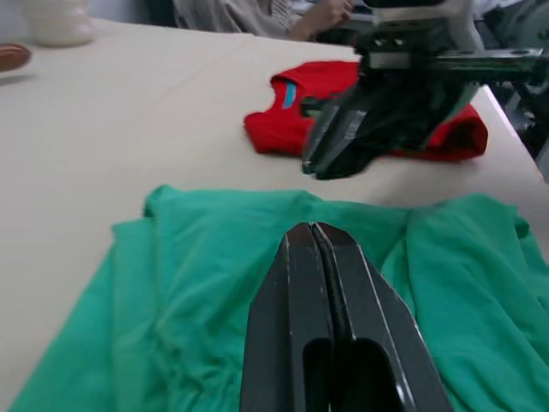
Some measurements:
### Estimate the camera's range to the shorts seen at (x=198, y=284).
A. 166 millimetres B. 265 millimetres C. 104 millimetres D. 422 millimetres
A

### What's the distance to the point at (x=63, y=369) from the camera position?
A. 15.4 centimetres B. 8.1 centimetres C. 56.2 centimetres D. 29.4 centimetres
A

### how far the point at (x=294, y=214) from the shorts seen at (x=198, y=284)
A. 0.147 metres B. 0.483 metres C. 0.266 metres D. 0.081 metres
D

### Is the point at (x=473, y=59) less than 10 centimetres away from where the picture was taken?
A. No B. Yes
A

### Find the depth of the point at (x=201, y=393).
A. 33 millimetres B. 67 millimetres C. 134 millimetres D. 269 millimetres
C

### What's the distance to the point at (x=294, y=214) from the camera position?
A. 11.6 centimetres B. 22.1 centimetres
B

